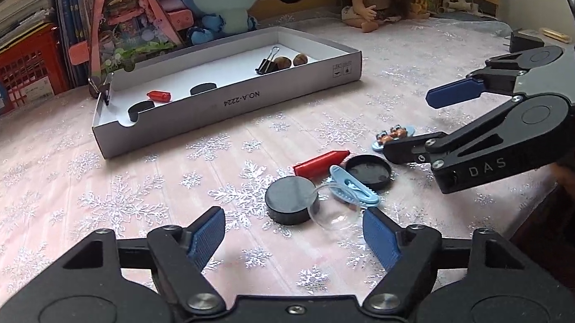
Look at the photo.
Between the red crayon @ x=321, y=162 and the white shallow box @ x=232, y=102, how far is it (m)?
~0.122 m
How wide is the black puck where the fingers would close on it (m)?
~0.031 m
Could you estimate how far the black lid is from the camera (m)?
~0.212 m
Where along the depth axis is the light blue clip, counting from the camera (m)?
~0.185 m
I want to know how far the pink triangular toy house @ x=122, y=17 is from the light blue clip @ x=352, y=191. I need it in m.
~0.445 m
